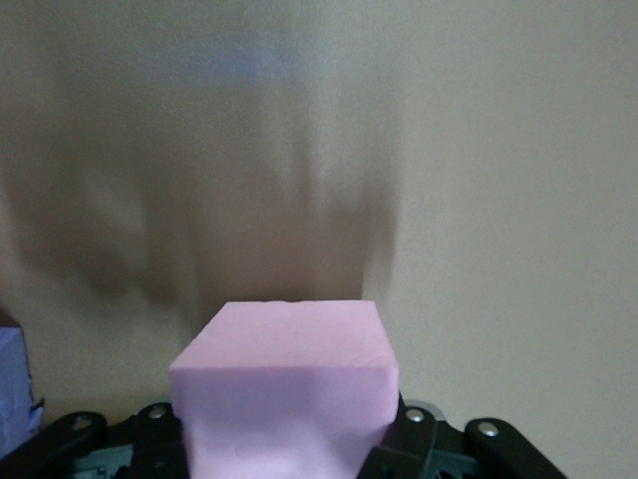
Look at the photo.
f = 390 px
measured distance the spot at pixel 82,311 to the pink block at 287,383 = 0.101 metres
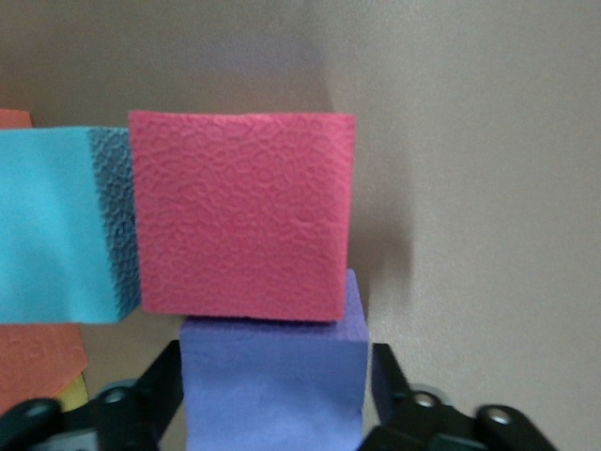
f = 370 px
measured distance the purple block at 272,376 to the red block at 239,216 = 0.054 metres
